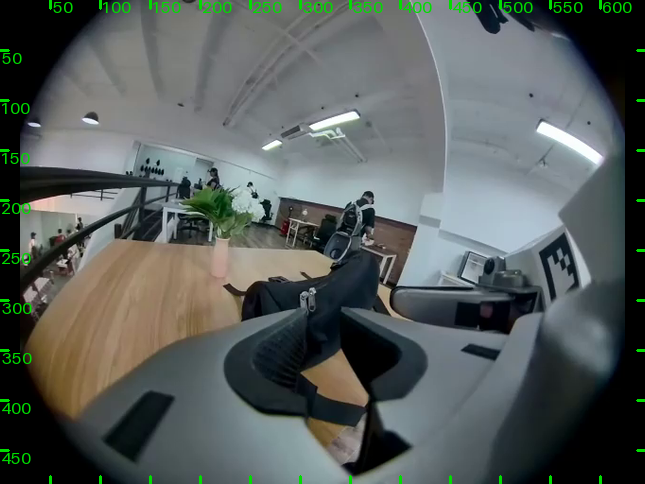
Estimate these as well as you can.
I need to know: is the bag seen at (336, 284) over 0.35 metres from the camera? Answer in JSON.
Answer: {"answer": false}
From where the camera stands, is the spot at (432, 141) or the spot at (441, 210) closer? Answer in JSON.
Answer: {"answer": "spot at (432, 141)"}
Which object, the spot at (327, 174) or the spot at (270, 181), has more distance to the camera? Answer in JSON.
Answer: {"answer": "spot at (270, 181)"}
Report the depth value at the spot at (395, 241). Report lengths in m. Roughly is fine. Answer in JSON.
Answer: {"answer_m": 2.9}
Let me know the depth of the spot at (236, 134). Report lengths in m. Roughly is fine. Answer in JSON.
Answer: {"answer_m": 3.9}
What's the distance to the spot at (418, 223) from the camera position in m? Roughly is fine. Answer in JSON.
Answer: {"answer_m": 2.5}
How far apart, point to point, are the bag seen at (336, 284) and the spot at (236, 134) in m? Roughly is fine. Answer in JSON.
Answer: {"answer_m": 6.2}
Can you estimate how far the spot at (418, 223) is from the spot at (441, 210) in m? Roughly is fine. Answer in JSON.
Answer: {"answer_m": 0.5}
